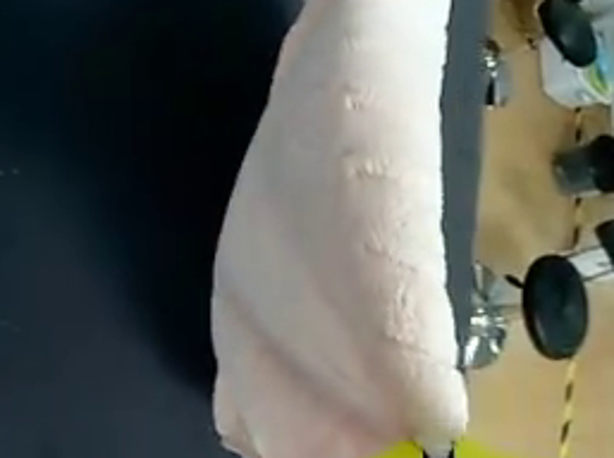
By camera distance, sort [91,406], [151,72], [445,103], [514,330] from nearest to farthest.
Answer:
[91,406], [151,72], [445,103], [514,330]

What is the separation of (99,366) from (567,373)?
5.803ft

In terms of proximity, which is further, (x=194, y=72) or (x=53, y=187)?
(x=194, y=72)

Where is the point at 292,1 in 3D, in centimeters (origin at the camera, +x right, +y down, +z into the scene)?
(-2.7, -24.4, 50.7)

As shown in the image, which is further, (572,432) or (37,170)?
(572,432)

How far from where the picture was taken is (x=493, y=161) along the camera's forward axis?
161.8 centimetres

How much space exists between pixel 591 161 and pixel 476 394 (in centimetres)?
94.8

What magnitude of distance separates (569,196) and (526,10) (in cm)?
82.2

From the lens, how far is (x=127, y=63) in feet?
1.353

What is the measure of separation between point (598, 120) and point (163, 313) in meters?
2.199

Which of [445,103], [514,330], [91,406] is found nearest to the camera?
[91,406]

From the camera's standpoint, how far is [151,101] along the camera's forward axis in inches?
16.44

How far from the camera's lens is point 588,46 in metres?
1.294

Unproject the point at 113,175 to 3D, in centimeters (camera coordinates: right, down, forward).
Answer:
(-16.1, -4.5, 39.2)

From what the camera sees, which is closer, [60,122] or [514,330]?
[60,122]

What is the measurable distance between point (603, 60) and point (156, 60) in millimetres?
1887

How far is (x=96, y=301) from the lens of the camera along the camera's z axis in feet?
1.202

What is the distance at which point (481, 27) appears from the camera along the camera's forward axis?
632 mm

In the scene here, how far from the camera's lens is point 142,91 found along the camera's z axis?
415 mm

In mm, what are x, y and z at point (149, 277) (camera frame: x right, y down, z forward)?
(-128, 36, 391)

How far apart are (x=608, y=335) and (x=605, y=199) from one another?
1.957 feet

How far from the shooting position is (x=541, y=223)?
1682 millimetres

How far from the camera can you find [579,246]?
68.95 inches
